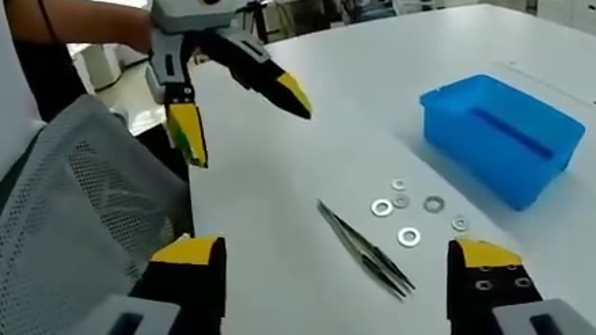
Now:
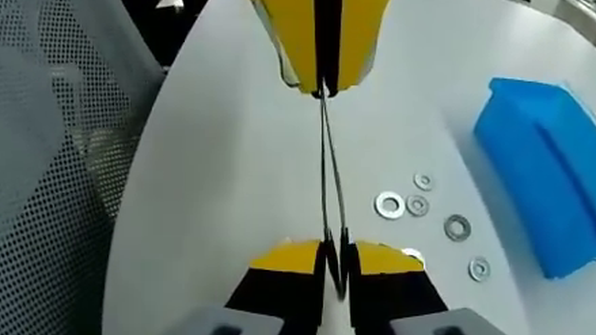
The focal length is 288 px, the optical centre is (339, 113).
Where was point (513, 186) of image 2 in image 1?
[465, 161]
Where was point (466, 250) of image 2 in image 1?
[445, 215]
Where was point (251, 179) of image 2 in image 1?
[285, 227]
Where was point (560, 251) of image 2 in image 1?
[520, 188]
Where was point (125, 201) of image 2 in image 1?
hidden
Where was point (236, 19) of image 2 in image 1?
[218, 123]
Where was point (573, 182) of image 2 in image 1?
[518, 137]
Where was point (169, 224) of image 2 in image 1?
[243, 275]
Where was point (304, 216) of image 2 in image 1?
[329, 235]
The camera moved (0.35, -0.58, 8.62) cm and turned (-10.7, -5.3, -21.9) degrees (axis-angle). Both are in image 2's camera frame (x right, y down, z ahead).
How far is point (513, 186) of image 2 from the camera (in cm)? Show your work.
Same point in image 1: (465, 161)
Lens distortion: too large to triangulate
Depth by eye ≈ 18.7 cm
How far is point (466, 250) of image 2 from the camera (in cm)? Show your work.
Same point in image 1: (445, 215)
Lens distortion: too large to triangulate
Depth by eye ≈ 15.3 cm
